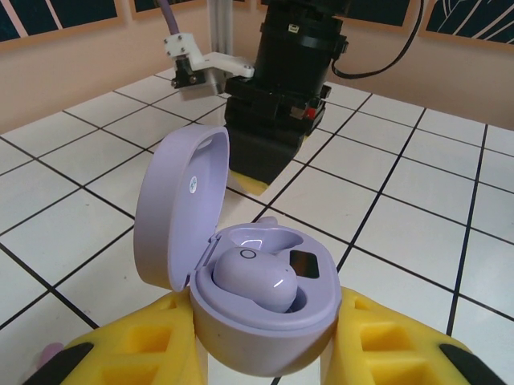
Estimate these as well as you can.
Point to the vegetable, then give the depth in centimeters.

I can't spot any vegetable.

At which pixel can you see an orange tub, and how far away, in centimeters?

I don't see the orange tub anywhere in the frame.

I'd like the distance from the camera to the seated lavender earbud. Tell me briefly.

7.5 centimetres.

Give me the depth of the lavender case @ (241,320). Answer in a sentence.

That's 6.8 centimetres.

